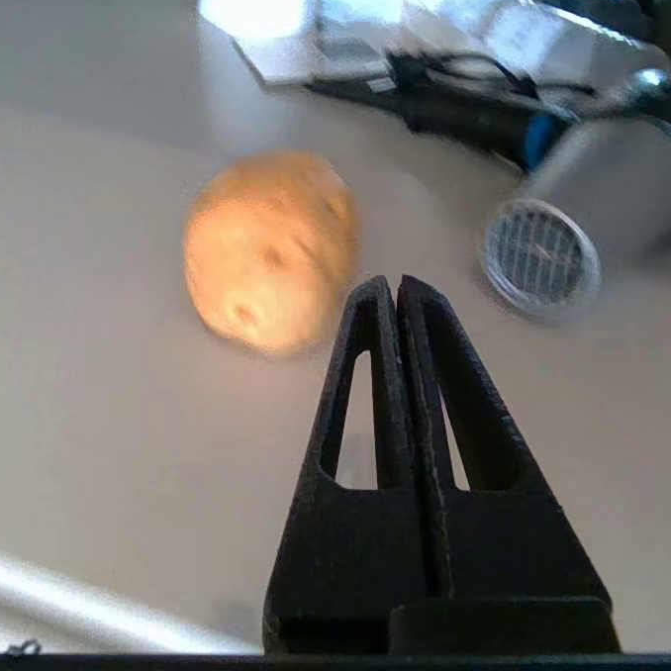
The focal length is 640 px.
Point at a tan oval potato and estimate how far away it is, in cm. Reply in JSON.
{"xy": [270, 234], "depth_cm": 21.0}
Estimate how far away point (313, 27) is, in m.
0.523
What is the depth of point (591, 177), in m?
0.268
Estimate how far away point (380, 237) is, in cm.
31.5
